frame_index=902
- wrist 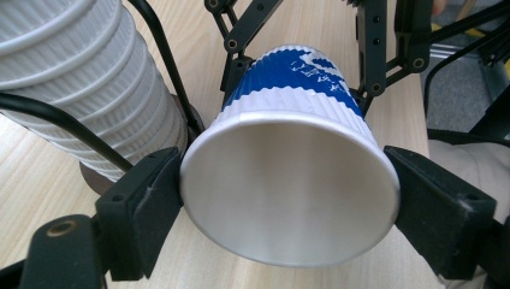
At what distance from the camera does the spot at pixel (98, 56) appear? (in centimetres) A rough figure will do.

It's roughly 11 cm from the lens.

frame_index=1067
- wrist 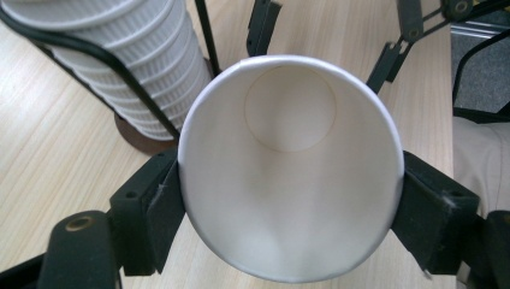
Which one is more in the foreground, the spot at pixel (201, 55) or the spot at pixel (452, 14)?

The spot at pixel (452, 14), I think.

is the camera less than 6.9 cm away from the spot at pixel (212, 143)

No

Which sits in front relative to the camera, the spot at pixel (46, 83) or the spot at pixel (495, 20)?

The spot at pixel (46, 83) sits closer.

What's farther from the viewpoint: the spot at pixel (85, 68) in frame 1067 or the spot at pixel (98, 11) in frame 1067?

The more distant is the spot at pixel (85, 68) in frame 1067.

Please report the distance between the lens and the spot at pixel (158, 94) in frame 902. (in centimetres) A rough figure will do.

The spot at pixel (158, 94) in frame 902 sits about 16 cm away.

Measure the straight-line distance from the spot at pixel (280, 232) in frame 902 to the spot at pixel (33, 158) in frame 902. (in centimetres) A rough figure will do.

Best guess: 24 cm.

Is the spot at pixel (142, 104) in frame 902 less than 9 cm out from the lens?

No

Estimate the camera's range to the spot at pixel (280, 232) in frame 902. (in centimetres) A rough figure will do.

About 11 cm from the camera.

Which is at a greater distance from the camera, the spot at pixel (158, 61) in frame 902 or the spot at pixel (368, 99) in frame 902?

The spot at pixel (158, 61) in frame 902 is further.

